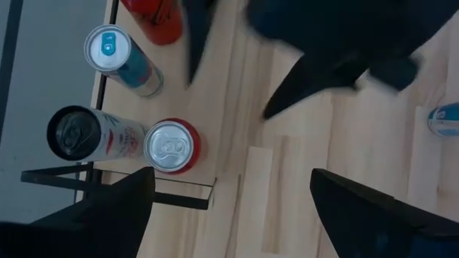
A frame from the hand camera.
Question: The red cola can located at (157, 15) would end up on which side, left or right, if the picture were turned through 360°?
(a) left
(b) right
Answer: (a)

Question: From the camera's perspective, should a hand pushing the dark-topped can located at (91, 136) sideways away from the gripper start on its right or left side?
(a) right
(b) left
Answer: (a)

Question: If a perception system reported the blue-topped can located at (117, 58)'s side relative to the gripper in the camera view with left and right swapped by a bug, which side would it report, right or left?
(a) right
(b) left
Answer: (a)

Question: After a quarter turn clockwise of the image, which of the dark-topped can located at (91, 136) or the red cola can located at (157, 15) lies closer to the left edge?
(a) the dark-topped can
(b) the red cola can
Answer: (a)

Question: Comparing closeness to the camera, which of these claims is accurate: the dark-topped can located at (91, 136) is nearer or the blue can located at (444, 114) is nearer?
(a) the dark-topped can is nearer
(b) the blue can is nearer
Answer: (a)

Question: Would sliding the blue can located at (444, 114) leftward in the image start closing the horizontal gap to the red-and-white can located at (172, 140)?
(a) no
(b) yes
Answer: (b)

